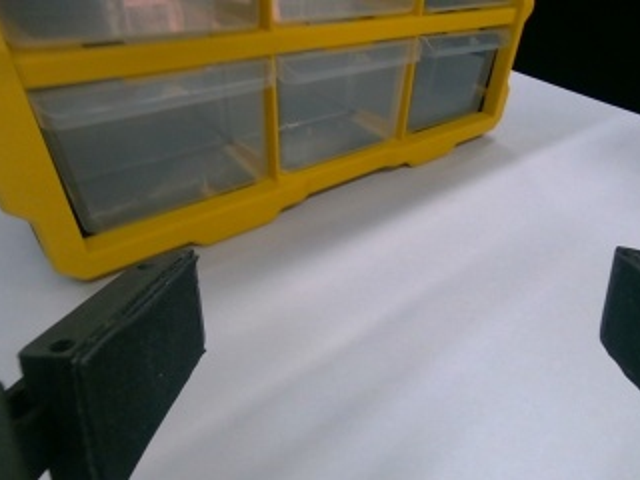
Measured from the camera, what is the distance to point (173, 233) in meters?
0.262

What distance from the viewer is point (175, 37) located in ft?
0.715

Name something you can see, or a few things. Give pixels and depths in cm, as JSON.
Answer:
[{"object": "cabinet", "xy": [233, 121], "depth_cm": 26.2}]

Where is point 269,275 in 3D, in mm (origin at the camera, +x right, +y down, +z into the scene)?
(-30, 21, 263)

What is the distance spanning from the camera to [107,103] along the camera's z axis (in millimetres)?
206

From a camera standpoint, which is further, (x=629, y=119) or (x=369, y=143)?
(x=629, y=119)

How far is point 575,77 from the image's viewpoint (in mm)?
952

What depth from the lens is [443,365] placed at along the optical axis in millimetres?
213

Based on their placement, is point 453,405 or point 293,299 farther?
point 293,299

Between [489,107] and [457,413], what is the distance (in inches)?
12.62

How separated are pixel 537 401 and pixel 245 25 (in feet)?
0.795

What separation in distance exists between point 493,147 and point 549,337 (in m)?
0.240

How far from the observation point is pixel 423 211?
32.2 centimetres

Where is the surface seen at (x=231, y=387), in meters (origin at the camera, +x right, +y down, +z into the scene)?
(-0.040, 0.068, 0.203)

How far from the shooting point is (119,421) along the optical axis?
6.9cm

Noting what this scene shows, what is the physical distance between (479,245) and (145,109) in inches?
8.58

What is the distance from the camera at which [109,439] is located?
67 millimetres

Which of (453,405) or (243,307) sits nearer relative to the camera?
(453,405)
